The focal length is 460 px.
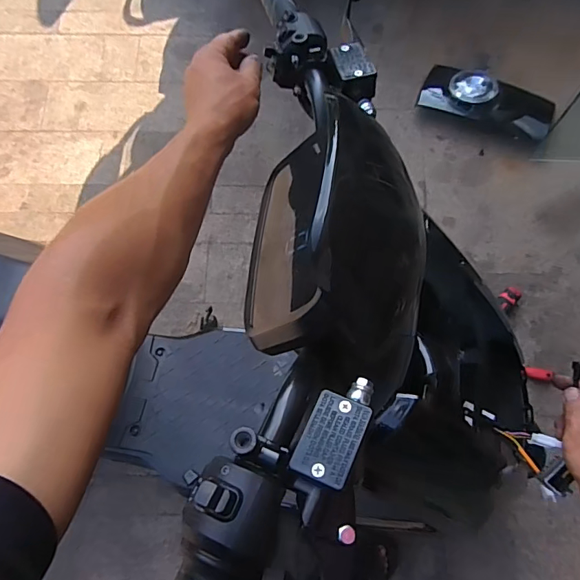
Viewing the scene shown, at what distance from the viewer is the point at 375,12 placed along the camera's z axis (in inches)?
59.50

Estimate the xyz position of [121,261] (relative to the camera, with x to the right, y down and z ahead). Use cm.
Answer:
(-10.6, -1.7, 29.9)

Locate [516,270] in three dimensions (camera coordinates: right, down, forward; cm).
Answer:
(65.6, -5.1, 129.7)

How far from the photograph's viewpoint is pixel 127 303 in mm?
295

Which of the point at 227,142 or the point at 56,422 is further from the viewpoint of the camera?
the point at 227,142

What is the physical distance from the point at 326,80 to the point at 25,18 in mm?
1695

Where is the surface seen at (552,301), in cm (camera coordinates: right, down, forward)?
(75.1, 3.7, 126.8)

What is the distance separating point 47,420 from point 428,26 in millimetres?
1798

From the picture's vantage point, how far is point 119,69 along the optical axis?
1.627 metres

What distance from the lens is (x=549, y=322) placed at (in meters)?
1.255

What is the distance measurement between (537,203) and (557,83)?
654 mm

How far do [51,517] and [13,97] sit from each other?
1753 mm

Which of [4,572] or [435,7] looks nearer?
[4,572]

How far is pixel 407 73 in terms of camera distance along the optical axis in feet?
4.983

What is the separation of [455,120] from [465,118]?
3.0 centimetres

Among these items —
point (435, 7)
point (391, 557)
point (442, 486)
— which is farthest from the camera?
point (435, 7)

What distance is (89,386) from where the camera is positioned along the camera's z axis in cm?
23.5

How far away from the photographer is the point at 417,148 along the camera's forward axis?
1.478 meters

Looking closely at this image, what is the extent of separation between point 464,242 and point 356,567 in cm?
96.1

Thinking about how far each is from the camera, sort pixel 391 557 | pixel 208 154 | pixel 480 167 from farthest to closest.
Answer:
1. pixel 480 167
2. pixel 391 557
3. pixel 208 154

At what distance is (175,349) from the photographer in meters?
1.024

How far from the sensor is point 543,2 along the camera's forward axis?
5.437ft

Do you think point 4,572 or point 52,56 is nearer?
point 4,572
